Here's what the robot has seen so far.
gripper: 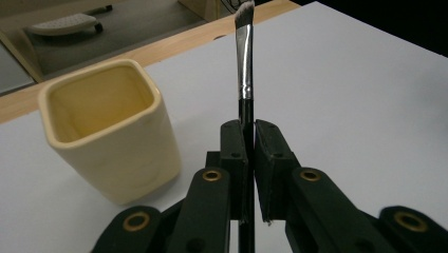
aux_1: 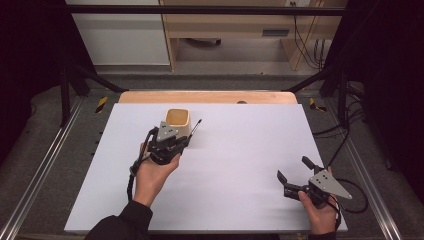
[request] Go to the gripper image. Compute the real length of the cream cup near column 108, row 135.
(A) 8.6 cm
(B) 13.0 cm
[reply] (B) 13.0 cm
